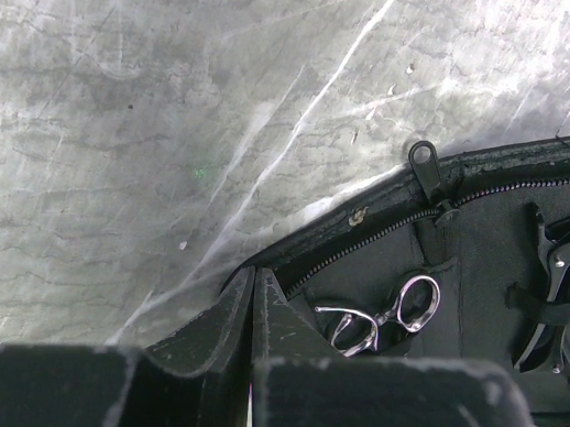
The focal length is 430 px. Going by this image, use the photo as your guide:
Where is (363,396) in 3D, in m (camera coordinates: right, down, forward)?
(0.006, 0.014, 0.032)

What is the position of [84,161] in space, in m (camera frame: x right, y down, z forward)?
(-0.052, -0.014, 0.110)

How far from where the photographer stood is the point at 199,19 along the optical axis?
107mm

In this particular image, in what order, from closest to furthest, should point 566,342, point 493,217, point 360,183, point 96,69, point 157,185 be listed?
point 96,69 → point 157,185 → point 360,183 → point 493,217 → point 566,342

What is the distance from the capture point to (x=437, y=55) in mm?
147

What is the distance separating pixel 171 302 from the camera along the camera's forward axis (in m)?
0.14

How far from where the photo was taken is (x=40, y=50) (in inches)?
3.72

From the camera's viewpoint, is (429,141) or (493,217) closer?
(429,141)

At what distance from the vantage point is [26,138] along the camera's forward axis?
101mm

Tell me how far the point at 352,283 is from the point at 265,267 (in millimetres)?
50

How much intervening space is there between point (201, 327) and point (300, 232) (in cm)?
7.3

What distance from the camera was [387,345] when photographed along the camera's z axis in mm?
202

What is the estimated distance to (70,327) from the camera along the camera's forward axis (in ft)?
0.43

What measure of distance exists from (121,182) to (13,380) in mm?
92

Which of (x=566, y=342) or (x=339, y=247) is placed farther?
(x=566, y=342)

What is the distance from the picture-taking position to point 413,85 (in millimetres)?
148

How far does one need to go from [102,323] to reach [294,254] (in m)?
0.07

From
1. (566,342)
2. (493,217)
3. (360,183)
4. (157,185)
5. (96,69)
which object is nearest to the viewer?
(96,69)

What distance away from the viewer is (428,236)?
7.03 inches

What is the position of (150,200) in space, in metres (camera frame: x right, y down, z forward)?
(-0.039, -0.004, 0.124)

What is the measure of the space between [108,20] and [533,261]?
20.2cm

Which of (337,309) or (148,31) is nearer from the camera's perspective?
(148,31)

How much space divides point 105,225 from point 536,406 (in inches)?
10.95
